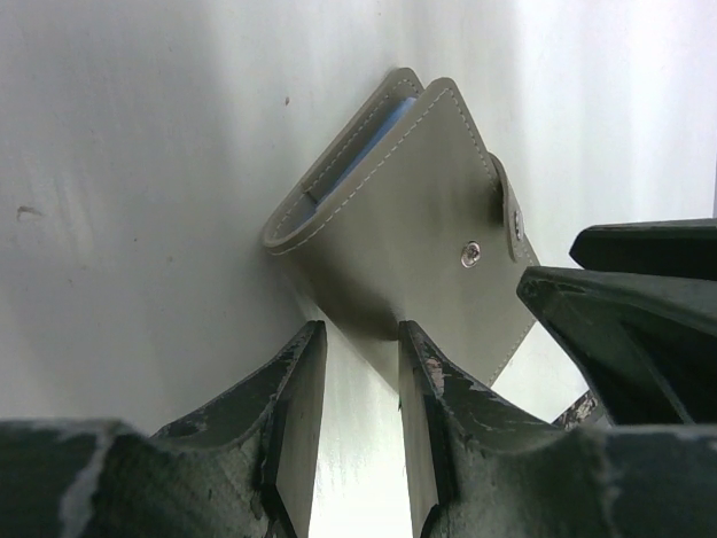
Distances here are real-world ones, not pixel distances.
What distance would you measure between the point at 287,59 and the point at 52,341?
0.091 m

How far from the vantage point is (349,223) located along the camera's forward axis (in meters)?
0.132

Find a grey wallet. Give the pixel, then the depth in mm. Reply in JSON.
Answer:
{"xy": [411, 251], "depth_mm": 149}

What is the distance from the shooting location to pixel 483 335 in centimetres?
18.2

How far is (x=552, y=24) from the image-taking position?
0.229 meters

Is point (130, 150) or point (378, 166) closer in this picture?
point (130, 150)

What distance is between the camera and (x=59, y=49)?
0.100m

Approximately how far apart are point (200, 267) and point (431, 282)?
7.1cm

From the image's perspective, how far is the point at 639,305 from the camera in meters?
0.106

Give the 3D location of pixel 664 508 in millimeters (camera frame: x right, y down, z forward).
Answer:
(18, 14, 29)

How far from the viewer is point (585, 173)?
270mm

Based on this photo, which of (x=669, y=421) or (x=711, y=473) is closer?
(x=711, y=473)

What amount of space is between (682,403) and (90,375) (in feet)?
0.421

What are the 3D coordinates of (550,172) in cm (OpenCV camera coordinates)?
(9.4, -4.8, 24.2)

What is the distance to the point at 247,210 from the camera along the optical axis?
133 millimetres

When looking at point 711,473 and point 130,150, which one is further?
point 130,150

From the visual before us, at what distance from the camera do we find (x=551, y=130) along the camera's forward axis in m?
0.239

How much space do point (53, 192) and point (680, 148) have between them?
0.426 metres
